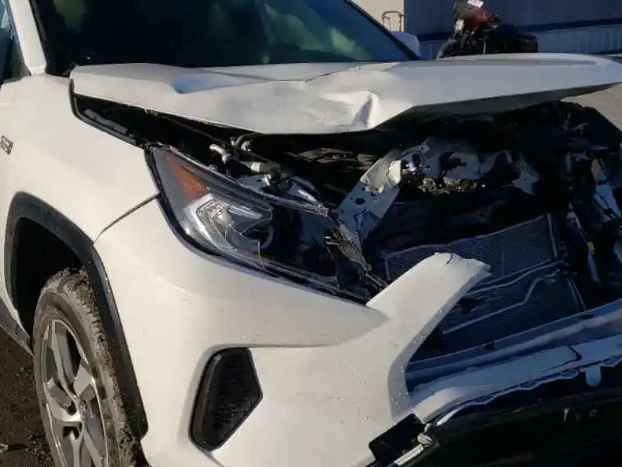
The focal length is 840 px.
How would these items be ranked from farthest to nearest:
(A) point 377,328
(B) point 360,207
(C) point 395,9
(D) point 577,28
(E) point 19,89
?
(D) point 577,28
(C) point 395,9
(E) point 19,89
(B) point 360,207
(A) point 377,328

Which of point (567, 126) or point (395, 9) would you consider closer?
point (567, 126)

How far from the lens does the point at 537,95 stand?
248 cm

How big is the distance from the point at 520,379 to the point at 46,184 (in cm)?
147

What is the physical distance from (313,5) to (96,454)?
7.54 feet

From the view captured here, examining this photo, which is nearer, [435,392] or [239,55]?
[435,392]

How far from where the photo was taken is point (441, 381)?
2.00 metres

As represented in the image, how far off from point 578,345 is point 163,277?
1121mm

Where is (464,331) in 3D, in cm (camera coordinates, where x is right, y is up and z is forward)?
(43, -28, 238)

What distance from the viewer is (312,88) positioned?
2.34 meters

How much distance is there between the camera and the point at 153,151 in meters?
2.22

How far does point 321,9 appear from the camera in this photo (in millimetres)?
3906

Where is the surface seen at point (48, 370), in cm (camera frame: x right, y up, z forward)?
(-87, -45, 277)

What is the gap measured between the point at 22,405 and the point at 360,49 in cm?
215

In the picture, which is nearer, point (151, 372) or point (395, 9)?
point (151, 372)

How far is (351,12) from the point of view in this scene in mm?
4052

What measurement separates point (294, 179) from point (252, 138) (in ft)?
0.60

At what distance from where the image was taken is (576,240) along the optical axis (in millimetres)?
2766

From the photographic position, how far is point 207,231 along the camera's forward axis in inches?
81.7

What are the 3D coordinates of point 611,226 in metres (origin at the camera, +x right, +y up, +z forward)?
(0.98, 0.02, 2.78)

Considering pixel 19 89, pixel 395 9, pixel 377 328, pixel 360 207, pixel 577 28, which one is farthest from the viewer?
pixel 577 28

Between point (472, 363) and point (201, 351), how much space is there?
0.69 meters

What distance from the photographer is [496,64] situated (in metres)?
2.66
